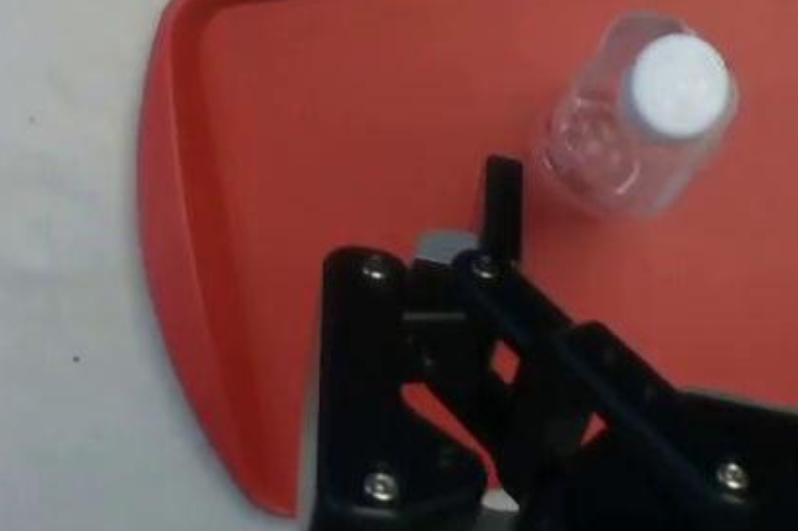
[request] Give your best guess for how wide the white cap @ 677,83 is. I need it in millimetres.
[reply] The white cap @ 677,83: about 32mm.
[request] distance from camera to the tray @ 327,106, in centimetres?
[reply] The depth is 56.9cm.
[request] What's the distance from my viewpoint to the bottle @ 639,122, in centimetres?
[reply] It's 35.6cm away.
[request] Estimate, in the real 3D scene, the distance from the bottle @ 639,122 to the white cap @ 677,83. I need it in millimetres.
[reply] My estimate is 16mm.
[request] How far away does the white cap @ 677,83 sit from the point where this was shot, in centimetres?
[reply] 35.1cm, roughly.
